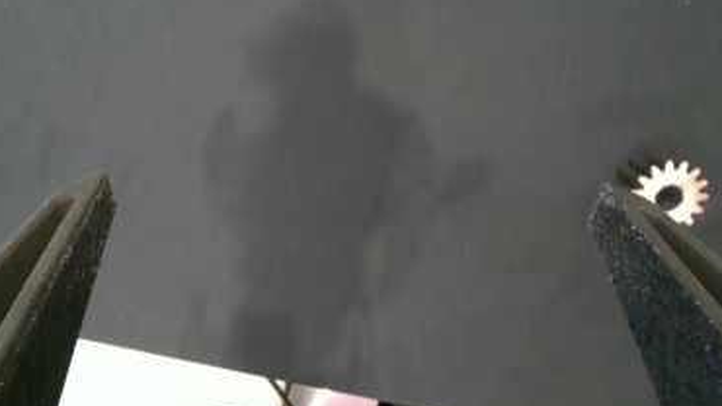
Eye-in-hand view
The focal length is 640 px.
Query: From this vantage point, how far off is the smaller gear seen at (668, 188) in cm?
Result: Approximately 36.9 cm.
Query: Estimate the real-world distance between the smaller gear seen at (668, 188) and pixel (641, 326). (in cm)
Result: Approximately 28.6 cm.
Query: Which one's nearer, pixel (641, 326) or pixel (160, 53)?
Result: Pixel (641, 326).
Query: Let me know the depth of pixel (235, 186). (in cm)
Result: Approximately 37.4 cm.
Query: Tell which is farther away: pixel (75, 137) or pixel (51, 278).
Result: Pixel (75, 137).
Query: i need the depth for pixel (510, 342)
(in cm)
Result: Approximately 40.9 cm.
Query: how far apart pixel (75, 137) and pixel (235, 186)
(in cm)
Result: Approximately 9.9 cm.
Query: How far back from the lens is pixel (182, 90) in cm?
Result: Approximately 35.6 cm.
